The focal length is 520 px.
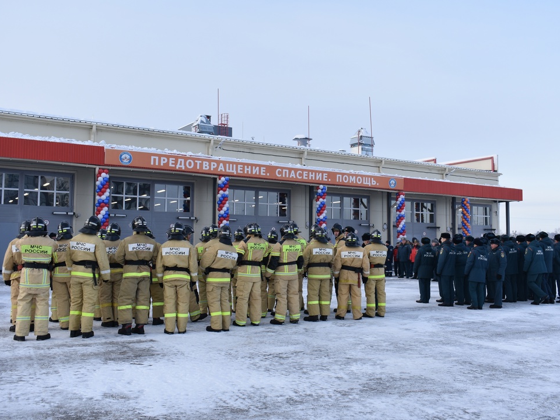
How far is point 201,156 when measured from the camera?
21837 millimetres

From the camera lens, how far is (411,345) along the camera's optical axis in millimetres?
7902

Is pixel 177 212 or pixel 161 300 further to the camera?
pixel 177 212

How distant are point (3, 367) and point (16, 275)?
10.7 feet

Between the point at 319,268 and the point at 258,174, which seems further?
the point at 258,174

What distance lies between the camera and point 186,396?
5.16 m

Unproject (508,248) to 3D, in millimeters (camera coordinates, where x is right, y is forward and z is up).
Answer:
(6174, 13909, -1030)

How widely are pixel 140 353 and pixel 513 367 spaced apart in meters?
4.90

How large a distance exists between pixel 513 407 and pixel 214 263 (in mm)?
5507

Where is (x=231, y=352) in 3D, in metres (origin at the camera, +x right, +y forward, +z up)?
(-0.68, 7.28, -1.98)

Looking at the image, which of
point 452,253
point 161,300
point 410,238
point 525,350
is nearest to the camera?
point 525,350

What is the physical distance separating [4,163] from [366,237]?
13.9 m

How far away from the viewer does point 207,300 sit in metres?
10.1

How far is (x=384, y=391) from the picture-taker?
5.43 metres

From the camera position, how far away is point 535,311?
39.7 feet

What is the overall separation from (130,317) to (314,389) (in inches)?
169

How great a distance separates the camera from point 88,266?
8502 mm

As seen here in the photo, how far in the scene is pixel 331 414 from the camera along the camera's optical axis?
4.68 metres

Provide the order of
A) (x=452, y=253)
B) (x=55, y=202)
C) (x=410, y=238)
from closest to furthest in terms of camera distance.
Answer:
(x=452, y=253)
(x=55, y=202)
(x=410, y=238)

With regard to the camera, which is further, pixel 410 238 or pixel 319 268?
pixel 410 238

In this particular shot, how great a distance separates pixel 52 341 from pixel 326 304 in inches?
200

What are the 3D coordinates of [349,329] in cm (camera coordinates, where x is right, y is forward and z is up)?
(125, 937, -215)

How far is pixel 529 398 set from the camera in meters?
5.21
